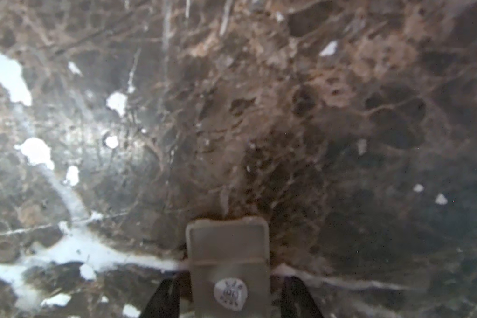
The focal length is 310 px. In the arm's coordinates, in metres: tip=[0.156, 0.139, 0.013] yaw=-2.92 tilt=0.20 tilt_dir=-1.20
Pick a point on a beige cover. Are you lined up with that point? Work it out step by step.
Beige cover: at (227, 246)
Going straight down, the gripper lands at: (224, 294)
Gap right in the picture ≈ 0.001 m
Gap up in the picture ≈ 0.015 m
Picture right, in the arm's axes = (cos(yaw), sin(yaw)) = (cos(-2.92), sin(-2.92)) = (-0.976, -0.220)
Picture up, in the arm's axes = (-sin(yaw), cos(yaw)) = (0.220, -0.976)
Move = gap right × picture right + gap up × picture up = 0.001 × (-0.976, -0.220) + 0.015 × (0.220, -0.976) = (0.002, -0.015) m
Target = tip + move = (0.156, 0.139) + (0.002, -0.015) = (0.158, 0.124) m
Distance to move = √(0.002² + (-0.015)²) = 0.015 m
Lined up (within 0.02 m)? 0.015 < 0.02, so yes
